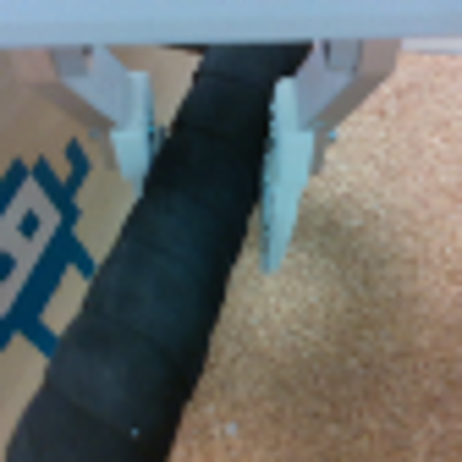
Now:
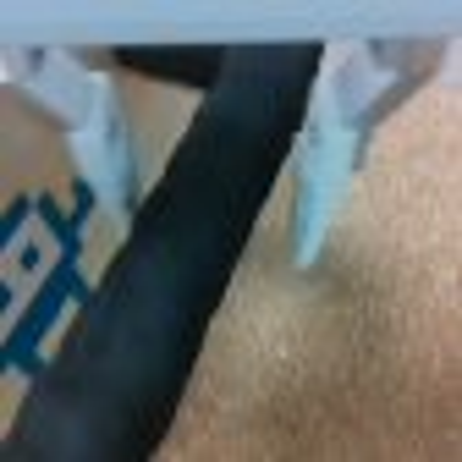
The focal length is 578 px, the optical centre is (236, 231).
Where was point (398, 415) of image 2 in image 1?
[301, 350]
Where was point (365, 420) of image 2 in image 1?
[272, 356]
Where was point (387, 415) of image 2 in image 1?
[292, 350]
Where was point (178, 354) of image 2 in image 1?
moved
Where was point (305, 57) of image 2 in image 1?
moved
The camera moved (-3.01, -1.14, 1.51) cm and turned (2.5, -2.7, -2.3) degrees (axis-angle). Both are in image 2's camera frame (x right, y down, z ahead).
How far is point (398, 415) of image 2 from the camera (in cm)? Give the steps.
Same point in image 1: (301, 350)
Lens distortion: small
Without the rotation = (301, 350) rotated by (-2.5, 2.7, 2.3) degrees = (324, 381)
Parallax in x = 324 - 398 = -74 px
Pixels from centre = 324 - 236 = 88 px
Depth = (focal length × move right - pixels from centre × move ahead) / parallax = (578 × (-3.01) - 88 × 1.51) / (-74) = (-1739.78 - 132.88) / (-74) = -1872.66 / (-74) = 25.3 cm
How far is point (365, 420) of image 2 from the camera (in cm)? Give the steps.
Same point in image 1: (272, 356)
Lens distortion: small
Without the rotation = (272, 356) rotated by (-2.5, 2.7, 2.3) degrees = (294, 385)
Parallax in x = 294 - 365 = -71 px
Pixels from centre = 294 - 236 = 58 px
Depth = (focal length × move right - pixels from centre × move ahead) / parallax = (578 × (-3.01) - 58 × 1.51) / (-71) = (-1739.78 - 87.58) / (-71) = -1827.36 / (-71) = 25.7 cm
